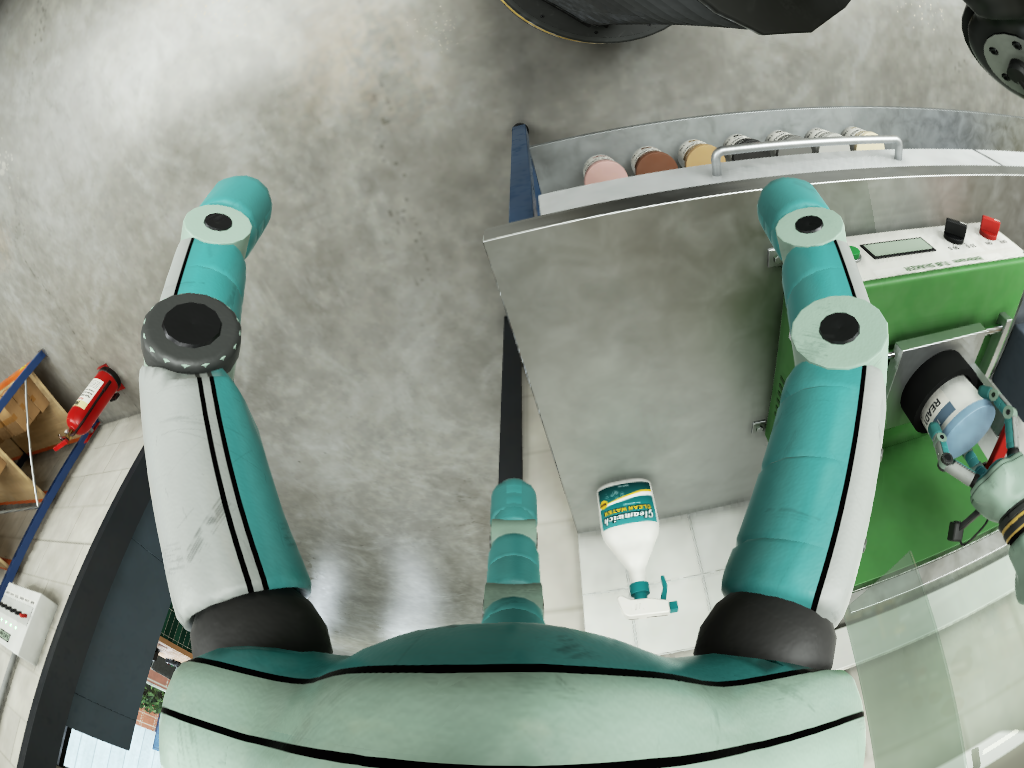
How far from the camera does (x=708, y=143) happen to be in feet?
3.424

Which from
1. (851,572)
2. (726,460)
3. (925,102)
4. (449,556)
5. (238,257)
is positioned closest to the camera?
(851,572)

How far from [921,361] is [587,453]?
1.844 feet

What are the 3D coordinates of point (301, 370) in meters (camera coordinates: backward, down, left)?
(-1.881, -0.057, 0.887)

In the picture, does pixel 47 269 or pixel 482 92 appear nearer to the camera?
pixel 482 92

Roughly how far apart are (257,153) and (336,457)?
1.494m

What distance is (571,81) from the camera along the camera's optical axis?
3.790 feet

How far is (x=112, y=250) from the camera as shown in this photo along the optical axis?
144.2cm

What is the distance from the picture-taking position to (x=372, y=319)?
1.713 meters

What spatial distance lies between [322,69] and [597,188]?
103.0 cm

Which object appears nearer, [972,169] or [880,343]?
[880,343]

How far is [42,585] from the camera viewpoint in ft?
4.183

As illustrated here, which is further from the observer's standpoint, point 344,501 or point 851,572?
point 344,501

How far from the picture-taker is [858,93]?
1061 mm

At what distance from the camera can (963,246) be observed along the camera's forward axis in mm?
432

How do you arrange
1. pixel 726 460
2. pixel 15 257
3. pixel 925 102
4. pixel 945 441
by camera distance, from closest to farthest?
pixel 945 441 < pixel 726 460 < pixel 925 102 < pixel 15 257

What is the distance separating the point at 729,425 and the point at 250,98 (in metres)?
1.568

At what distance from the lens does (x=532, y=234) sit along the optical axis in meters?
0.553

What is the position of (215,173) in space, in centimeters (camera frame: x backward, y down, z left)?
(-129.3, -71.3, 100.4)

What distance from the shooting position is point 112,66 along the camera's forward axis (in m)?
0.961

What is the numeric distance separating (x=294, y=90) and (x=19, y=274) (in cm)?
190.4

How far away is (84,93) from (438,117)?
1.382 metres

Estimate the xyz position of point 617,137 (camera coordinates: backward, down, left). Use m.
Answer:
(-1.052, -0.608, -0.260)
